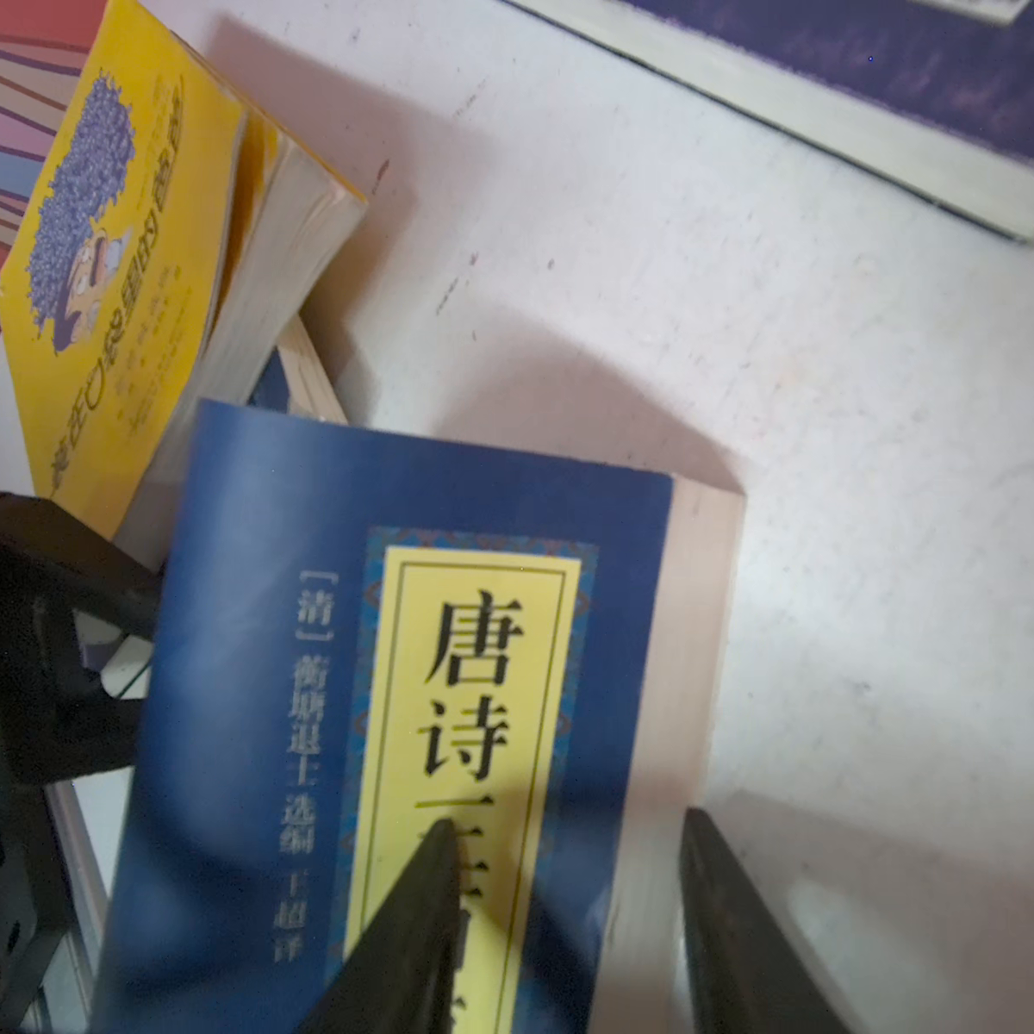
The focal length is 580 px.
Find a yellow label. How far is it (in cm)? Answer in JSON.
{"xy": [473, 612], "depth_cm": 8.2}
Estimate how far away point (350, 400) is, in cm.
16.7
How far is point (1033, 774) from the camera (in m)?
0.076
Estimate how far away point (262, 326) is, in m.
0.147
